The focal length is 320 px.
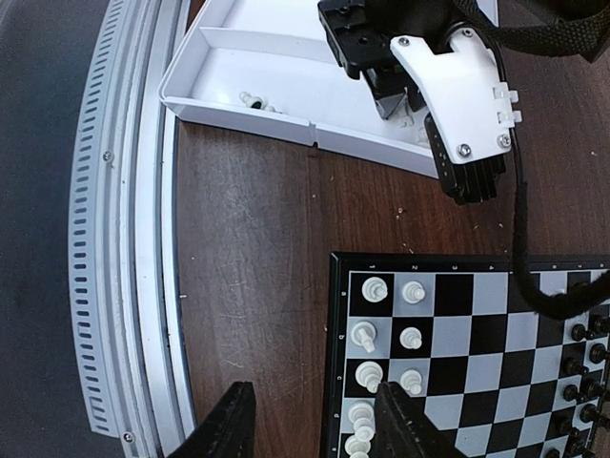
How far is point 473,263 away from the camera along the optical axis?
0.729 feet

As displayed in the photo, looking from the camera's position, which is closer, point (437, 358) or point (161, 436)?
point (437, 358)

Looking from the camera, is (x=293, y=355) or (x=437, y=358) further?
(x=293, y=355)

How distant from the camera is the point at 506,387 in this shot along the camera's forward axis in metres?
0.206

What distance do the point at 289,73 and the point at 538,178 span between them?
0.244m

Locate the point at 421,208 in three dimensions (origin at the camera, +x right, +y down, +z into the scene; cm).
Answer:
(8.9, -1.4, 24.6)

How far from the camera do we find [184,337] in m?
0.246

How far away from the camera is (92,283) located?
0.255 metres

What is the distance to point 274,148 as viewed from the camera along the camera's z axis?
0.260 m

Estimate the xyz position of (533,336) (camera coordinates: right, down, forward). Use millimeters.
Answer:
(182, 89, 210)

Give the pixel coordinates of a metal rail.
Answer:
(125,238)

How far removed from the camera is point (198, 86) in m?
0.270

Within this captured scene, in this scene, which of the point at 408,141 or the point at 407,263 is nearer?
the point at 407,263

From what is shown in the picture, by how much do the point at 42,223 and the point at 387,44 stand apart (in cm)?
36.3

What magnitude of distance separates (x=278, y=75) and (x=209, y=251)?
6.41 inches

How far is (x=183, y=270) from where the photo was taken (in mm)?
253

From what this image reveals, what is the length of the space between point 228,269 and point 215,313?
3.7 centimetres

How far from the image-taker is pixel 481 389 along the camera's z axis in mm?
208
